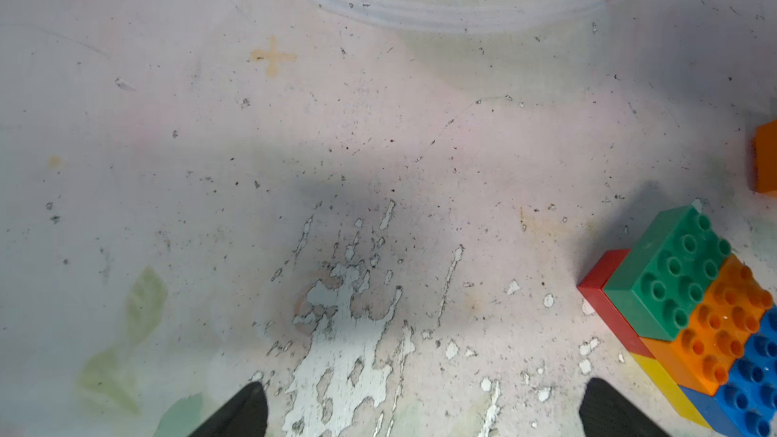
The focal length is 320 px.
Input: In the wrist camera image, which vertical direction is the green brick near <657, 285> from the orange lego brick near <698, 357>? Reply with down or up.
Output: up
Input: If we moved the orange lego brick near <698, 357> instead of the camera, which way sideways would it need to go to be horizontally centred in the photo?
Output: left
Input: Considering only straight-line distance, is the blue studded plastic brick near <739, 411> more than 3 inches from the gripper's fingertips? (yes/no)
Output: Yes
